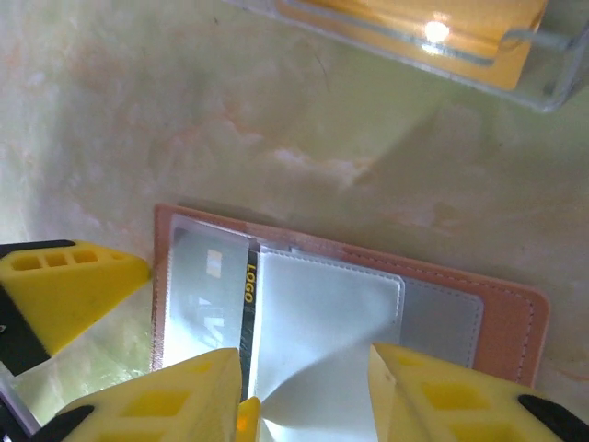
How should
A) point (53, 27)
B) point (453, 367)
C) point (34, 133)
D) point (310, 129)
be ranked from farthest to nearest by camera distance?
point (34, 133)
point (53, 27)
point (310, 129)
point (453, 367)

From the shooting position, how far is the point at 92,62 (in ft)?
0.695

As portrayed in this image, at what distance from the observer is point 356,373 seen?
118 mm

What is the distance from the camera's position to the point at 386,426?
78 mm

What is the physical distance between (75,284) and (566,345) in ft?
0.612

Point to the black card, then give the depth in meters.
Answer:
(247, 285), 0.139 meters

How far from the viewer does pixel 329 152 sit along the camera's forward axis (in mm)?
127

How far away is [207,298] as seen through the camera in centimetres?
15.3

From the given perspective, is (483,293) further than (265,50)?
No

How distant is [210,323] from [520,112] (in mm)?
135

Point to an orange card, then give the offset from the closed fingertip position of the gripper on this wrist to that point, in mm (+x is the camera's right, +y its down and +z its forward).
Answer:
(413, 28), offset (30, -89, 3)

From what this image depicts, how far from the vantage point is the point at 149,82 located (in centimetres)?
18.2

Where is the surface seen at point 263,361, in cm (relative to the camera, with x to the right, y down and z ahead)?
(-1.3, 5.4, 13.8)

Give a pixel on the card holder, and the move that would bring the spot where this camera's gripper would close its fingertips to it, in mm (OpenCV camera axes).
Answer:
[502,313], offset (55, -11, 5)

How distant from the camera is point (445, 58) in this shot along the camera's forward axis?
3.97 inches

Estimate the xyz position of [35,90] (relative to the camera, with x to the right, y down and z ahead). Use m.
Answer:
(-0.190, -0.095, 0.257)

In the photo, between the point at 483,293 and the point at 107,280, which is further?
the point at 107,280

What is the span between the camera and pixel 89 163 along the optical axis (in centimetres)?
22.1

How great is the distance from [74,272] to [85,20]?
15.6 cm

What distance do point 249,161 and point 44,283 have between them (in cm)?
10.4

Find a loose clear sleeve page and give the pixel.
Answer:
(321, 340)
